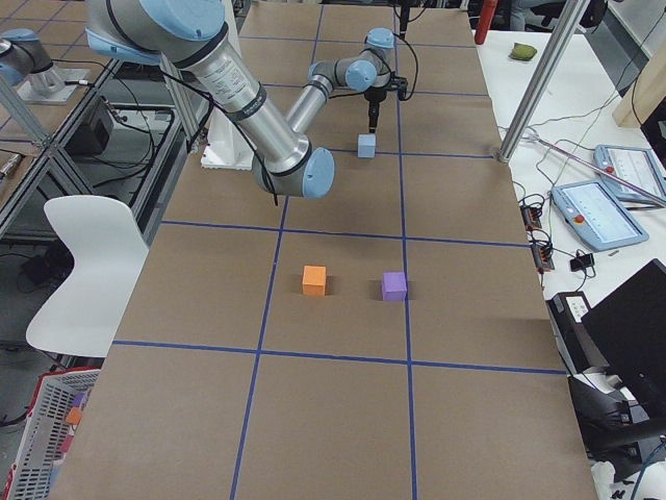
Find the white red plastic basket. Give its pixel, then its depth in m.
(59, 399), 1.662 m
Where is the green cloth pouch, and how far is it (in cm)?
(520, 51), 201.8 cm
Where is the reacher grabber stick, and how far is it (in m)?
(531, 133), 1.678 m
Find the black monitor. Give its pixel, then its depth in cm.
(628, 327), 87.3 cm
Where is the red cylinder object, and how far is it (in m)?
(487, 15), 2.008 m
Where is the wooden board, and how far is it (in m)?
(645, 94), 1.596 m
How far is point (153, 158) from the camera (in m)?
2.446
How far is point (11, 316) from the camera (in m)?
1.859
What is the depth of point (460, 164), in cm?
142.8
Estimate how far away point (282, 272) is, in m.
1.156
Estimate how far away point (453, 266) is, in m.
1.173
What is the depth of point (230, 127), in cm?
134.6
